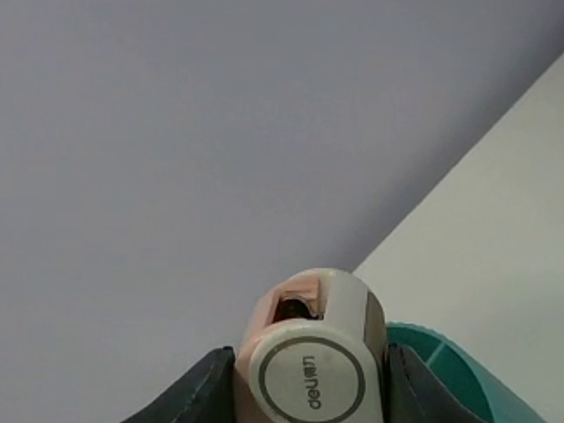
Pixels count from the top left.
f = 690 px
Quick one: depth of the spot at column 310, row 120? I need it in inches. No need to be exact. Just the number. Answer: 18
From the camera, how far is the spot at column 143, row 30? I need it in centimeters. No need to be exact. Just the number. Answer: 41
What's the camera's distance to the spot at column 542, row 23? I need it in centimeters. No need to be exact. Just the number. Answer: 45
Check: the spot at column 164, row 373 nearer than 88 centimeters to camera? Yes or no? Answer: Yes.
